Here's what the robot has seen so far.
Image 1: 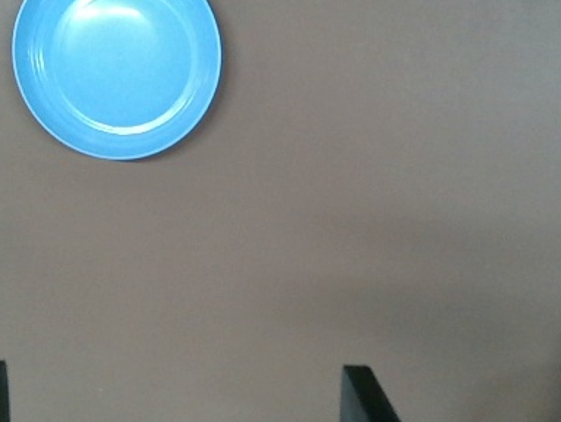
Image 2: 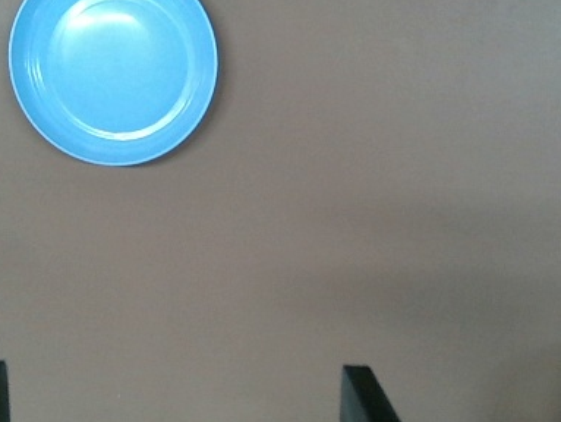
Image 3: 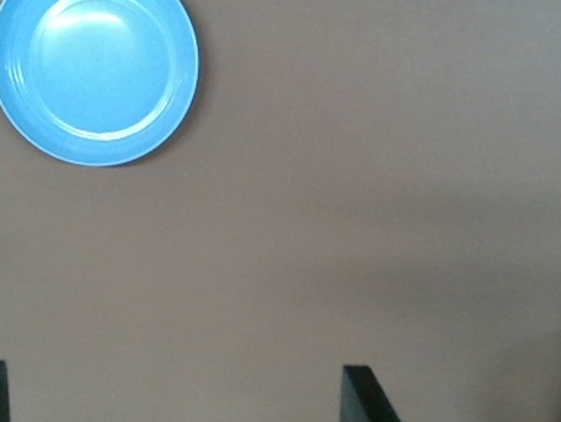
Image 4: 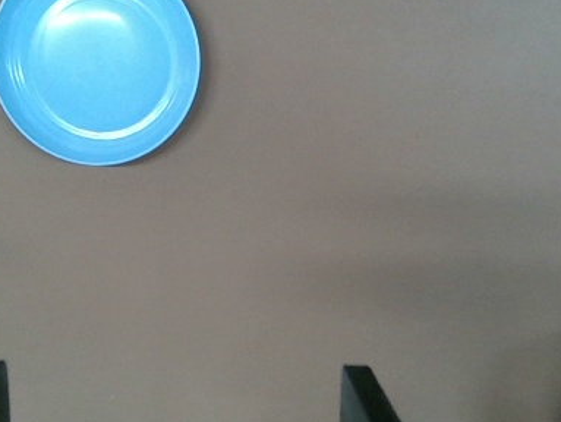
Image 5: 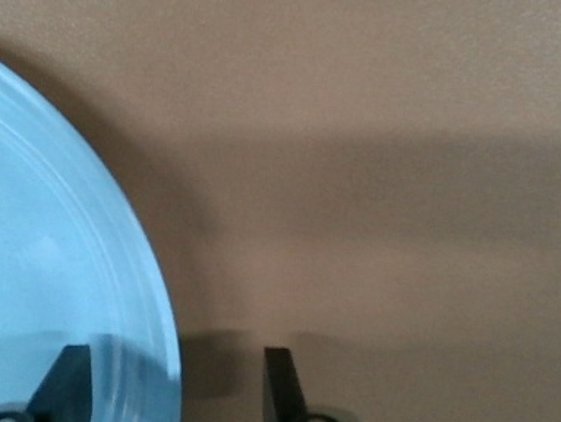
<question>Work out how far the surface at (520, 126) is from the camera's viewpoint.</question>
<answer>0.163 metres</answer>
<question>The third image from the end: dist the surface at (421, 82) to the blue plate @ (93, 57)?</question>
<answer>0.318 metres</answer>
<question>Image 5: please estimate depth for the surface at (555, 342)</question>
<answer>0.177 metres</answer>
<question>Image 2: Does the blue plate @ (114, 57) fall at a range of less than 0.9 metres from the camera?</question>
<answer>yep</answer>
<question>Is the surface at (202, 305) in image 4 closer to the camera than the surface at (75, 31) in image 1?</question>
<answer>nope</answer>
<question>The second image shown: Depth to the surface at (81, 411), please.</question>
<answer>0.624 metres</answer>
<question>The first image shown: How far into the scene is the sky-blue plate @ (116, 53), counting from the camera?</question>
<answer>0.528 metres</answer>
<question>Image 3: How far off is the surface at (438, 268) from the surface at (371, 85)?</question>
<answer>0.203 metres</answer>
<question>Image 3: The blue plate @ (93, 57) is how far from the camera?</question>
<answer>0.523 metres</answer>
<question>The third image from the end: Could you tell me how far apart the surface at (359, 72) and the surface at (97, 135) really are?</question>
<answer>0.263 metres</answer>
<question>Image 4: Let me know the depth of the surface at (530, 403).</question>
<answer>0.658 metres</answer>
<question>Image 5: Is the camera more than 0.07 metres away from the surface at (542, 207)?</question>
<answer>yep</answer>
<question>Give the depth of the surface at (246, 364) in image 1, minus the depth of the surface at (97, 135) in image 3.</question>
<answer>0.081 metres</answer>
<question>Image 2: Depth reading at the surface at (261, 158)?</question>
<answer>0.569 metres</answer>
